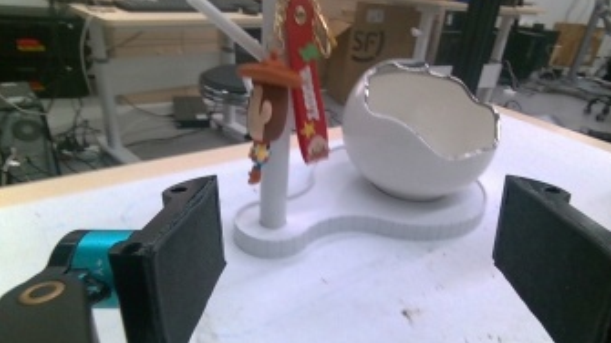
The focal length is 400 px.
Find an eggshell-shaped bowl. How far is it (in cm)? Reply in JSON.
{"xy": [414, 135], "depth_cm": 29.4}
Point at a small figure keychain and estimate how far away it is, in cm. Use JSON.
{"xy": [274, 79], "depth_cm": 20.8}
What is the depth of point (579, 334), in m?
0.07
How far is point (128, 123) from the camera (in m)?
2.08
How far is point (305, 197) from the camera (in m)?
0.34
